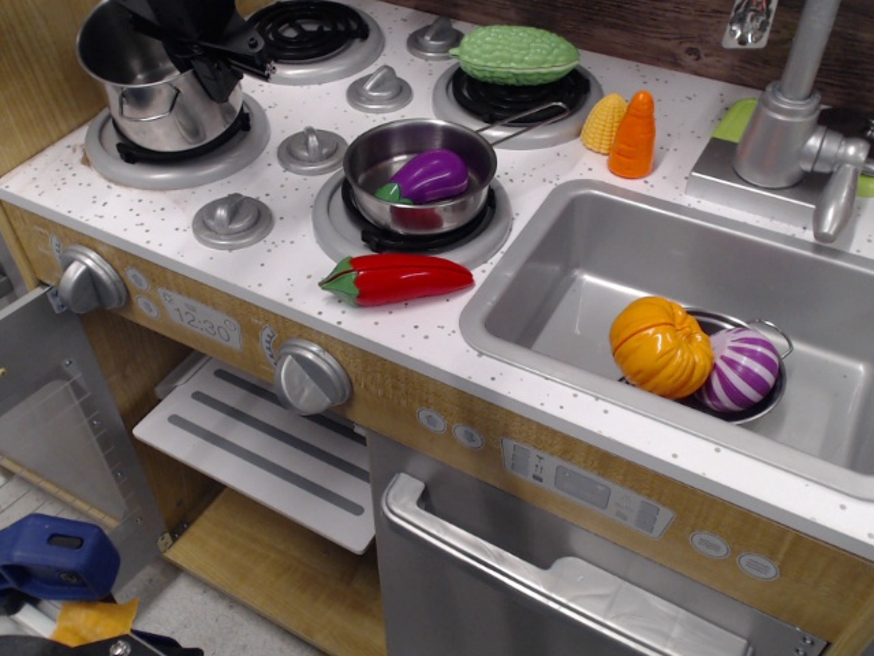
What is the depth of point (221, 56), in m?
0.51
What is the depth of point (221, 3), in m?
0.50
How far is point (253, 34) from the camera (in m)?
0.49
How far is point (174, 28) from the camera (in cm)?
49.2
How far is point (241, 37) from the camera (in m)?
0.49
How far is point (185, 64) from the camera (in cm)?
52.5
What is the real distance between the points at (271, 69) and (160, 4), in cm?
7.2
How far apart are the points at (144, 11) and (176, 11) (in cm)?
4.5
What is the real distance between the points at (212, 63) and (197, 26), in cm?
2.5
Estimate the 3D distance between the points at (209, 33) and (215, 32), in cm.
0.3
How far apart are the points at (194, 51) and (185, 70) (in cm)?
1.6
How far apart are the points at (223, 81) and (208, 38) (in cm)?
3.5
